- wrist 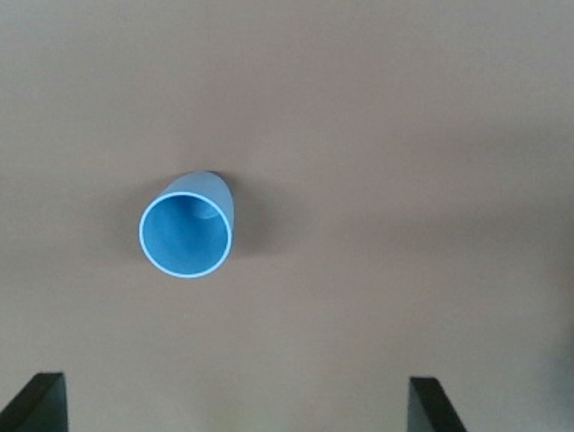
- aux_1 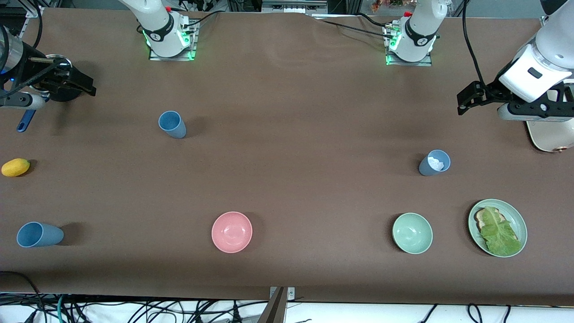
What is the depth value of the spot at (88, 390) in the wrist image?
Maybe 677 millimetres.
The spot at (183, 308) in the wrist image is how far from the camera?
Close to 639 millimetres.
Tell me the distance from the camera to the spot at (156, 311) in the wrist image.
640 millimetres or so.
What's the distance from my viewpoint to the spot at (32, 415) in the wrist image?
The camera is 132 millimetres from the spot at (32, 415) in the wrist image.
